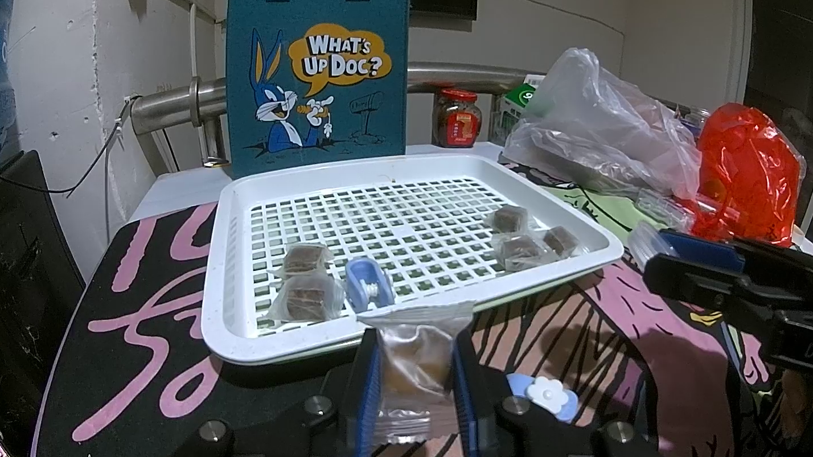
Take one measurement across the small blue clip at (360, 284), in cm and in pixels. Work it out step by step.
Actual span ≈ 2.7 cm
Edges: (345, 288), (388, 278)
Span in the image = sqrt((388 - 345)^2 + (288 - 278)^2) = 44 px
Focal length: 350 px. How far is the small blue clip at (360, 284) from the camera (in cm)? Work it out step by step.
Distance from the camera = focal length * actual span / span in the image = 350 * 2.7 / 44 = 21.5 cm
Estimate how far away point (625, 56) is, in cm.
205.0
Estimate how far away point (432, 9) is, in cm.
139.7
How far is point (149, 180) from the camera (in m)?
0.464
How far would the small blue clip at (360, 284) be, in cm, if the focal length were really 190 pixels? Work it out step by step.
Distance from the camera = focal length * actual span / span in the image = 190 * 2.7 / 44 = 11.7 cm
